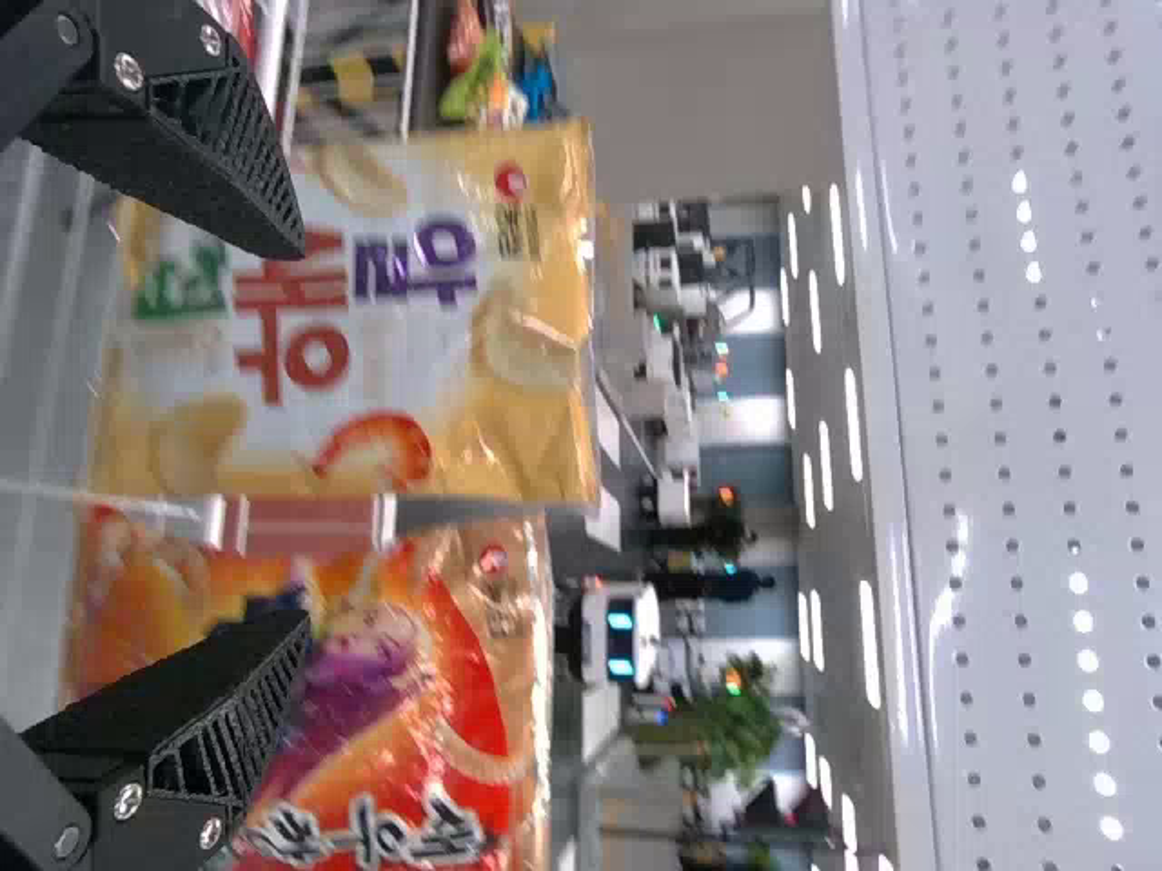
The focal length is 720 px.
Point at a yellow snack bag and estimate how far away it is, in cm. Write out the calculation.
Pixel: (413, 358)
Edges: (122, 312), (590, 312)
Size in pixels = 590 - 122 = 468 px
Real size ≈ 20.6 cm
Depth = focal length · real size / size in pixels = 720 · 20.6 / 468 = 31.7 cm
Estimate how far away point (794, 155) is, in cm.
221.1
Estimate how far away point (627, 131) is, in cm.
213.7
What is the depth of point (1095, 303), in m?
0.321
